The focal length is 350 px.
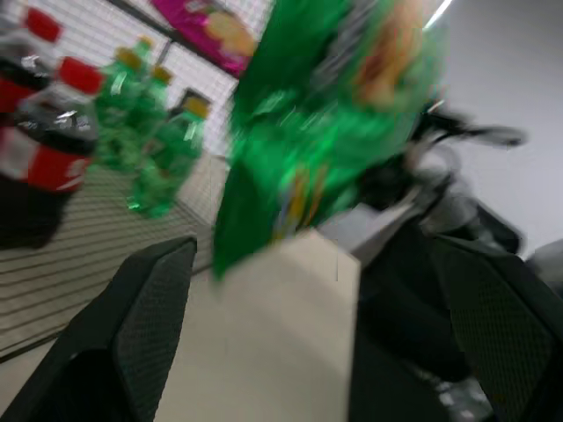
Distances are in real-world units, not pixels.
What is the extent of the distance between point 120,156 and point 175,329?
0.459 meters

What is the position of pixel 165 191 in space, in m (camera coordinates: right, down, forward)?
(-0.143, -0.032, 0.435)

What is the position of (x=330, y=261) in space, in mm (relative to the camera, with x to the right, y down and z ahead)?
(114, 102, 781)

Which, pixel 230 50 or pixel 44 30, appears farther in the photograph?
pixel 230 50

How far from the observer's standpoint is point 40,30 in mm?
292

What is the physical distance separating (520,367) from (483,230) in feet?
1.439

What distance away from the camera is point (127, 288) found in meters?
0.066

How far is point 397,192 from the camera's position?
32.8 cm

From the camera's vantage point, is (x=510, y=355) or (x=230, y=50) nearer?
(x=510, y=355)

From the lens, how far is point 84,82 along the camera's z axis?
24.5 centimetres

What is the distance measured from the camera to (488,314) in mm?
75

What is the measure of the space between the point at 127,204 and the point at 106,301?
401mm

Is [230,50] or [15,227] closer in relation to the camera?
[15,227]

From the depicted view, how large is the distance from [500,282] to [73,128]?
27.9cm

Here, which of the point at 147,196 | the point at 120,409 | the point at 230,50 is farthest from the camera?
the point at 147,196

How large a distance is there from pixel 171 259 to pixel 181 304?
0.015m

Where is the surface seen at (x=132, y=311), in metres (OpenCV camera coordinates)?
(-0.026, 0.017, 0.062)

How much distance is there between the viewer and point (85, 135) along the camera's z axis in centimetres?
26.0

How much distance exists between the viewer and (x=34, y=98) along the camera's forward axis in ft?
0.808

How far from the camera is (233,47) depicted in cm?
36.6

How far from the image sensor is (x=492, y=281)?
7.4 cm

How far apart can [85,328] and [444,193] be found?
1.313 feet

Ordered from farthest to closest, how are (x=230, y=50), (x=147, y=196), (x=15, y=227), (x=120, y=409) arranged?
(x=147, y=196) > (x=230, y=50) > (x=15, y=227) > (x=120, y=409)
